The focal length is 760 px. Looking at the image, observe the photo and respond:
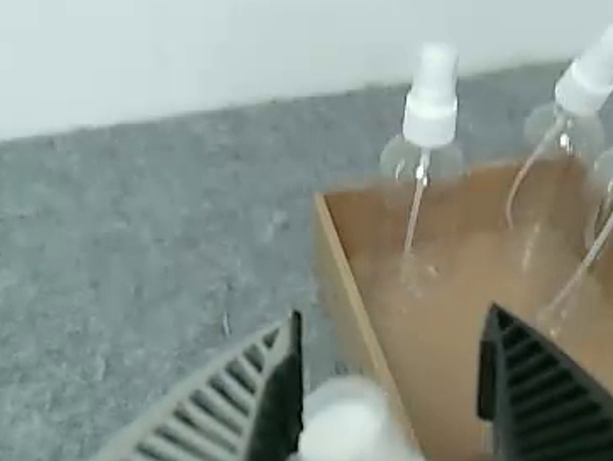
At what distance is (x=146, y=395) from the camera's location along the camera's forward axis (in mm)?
339

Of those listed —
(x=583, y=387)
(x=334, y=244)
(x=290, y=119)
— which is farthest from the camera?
(x=290, y=119)

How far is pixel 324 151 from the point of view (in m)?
0.424

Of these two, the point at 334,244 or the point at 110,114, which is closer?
the point at 334,244

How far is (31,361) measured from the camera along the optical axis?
0.353 metres

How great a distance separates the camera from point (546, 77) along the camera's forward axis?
0.476 metres

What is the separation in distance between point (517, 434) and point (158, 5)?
38.1 cm

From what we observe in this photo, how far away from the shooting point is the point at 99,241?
1.291ft

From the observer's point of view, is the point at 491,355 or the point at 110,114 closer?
the point at 491,355

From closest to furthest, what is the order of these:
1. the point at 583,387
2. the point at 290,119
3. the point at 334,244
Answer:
the point at 583,387, the point at 334,244, the point at 290,119

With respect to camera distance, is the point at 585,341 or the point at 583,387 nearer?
the point at 583,387

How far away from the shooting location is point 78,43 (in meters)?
0.435

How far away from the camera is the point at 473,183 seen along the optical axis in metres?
0.364

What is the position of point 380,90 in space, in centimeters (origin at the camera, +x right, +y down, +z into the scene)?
(4.4, -8.4, 45.5)

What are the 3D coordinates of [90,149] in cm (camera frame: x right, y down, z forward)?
(-11.7, -4.4, 43.4)

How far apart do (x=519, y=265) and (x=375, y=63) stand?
17.5 centimetres

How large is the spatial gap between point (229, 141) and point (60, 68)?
0.103 metres

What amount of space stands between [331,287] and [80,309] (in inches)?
4.63

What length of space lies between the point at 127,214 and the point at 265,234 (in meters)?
0.072

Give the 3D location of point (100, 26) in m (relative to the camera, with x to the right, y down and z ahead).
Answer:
(-0.111, -0.112, 0.430)

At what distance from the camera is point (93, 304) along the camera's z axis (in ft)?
1.213

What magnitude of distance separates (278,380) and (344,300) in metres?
0.215

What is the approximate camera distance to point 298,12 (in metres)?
0.446
